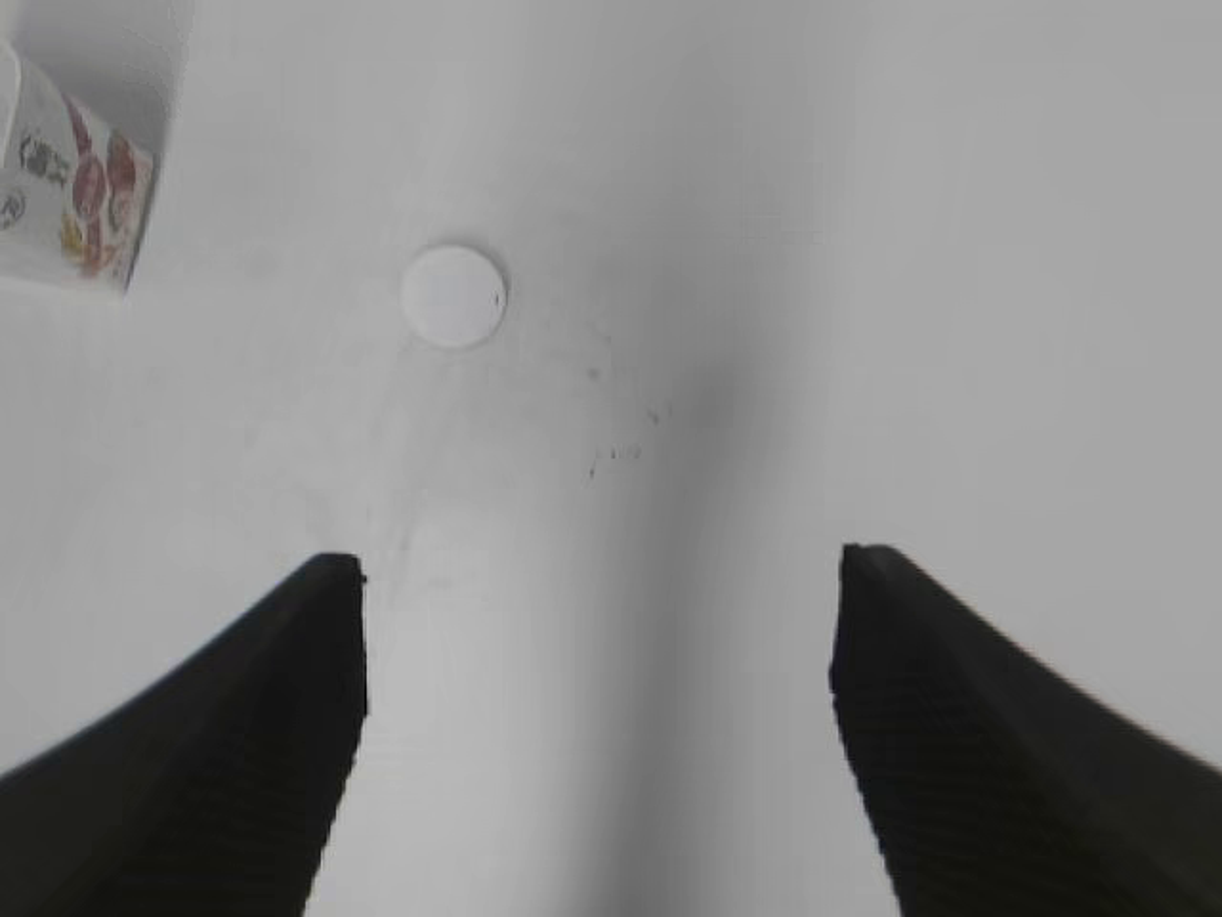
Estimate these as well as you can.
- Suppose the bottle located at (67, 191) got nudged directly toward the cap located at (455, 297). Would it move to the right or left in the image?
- Right.
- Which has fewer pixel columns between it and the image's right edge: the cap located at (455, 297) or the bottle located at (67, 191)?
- The cap.
